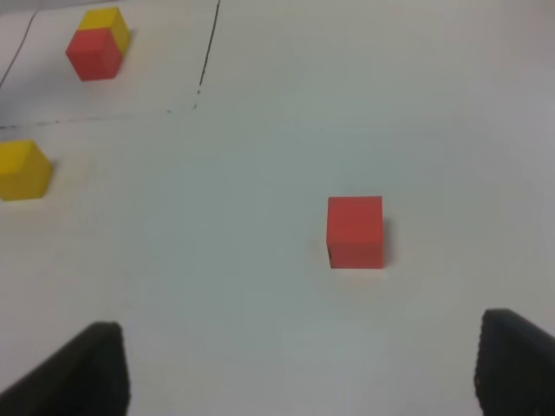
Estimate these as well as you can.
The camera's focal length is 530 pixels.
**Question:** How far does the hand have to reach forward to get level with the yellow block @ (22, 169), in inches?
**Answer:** approx. 14.1 in

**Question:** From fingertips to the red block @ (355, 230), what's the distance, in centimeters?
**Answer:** approx. 26.2 cm

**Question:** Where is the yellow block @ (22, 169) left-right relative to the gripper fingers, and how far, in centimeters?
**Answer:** left: 22.0 cm

